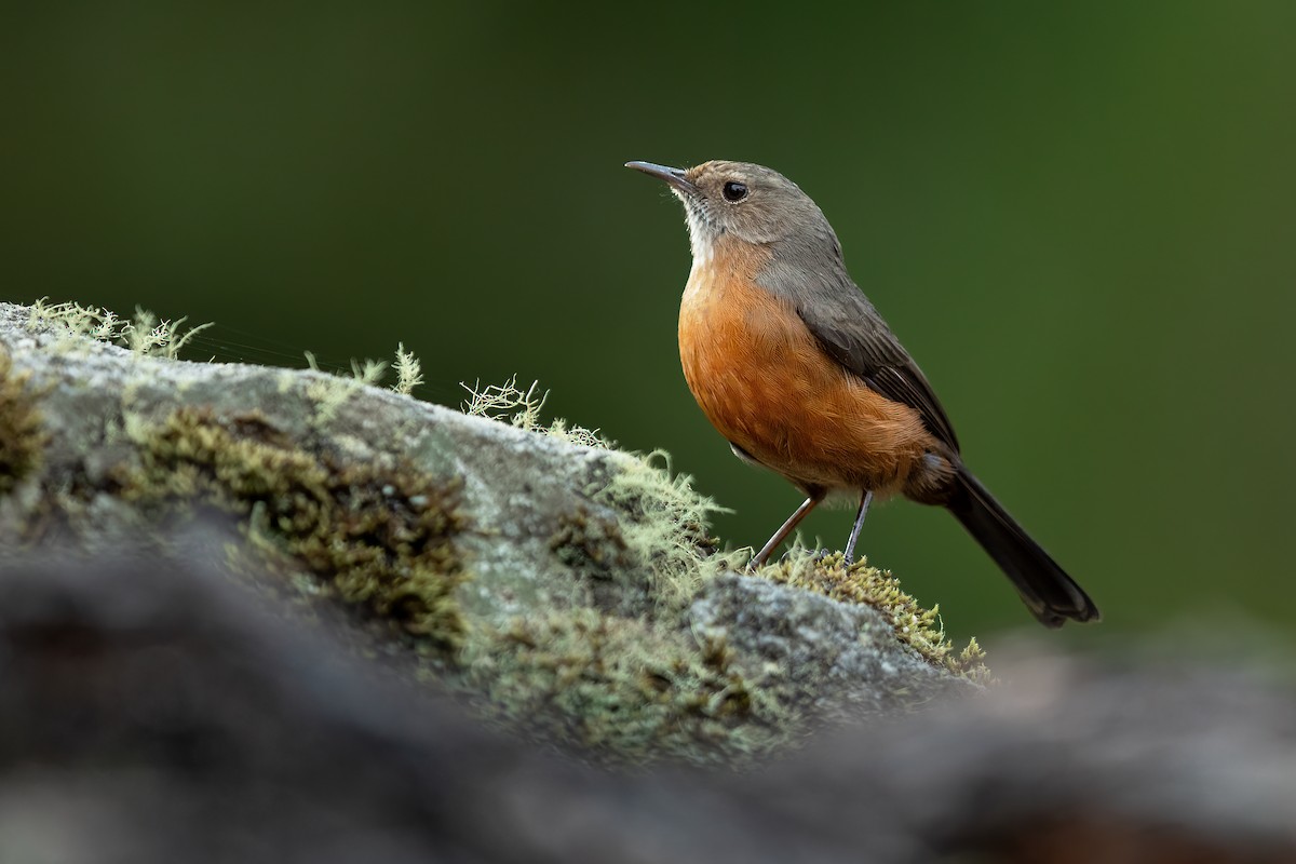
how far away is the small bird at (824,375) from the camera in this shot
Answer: The camera is separated from the small bird at (824,375) by 35.8 centimetres.
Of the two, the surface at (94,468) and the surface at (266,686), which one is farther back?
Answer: Of the pair the surface at (94,468) and the surface at (266,686), the one farther out is the surface at (94,468).
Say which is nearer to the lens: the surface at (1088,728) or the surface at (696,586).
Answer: Of the two, the surface at (1088,728) and the surface at (696,586), the one nearest the camera is the surface at (1088,728).
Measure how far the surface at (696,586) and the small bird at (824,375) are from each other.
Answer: distance from the surface at (696,586) to the small bird at (824,375) is roughly 13.2 centimetres
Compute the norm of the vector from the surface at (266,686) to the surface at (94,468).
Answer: Straight-line distance, the surface at (266,686) to the surface at (94,468): 4.4 centimetres.
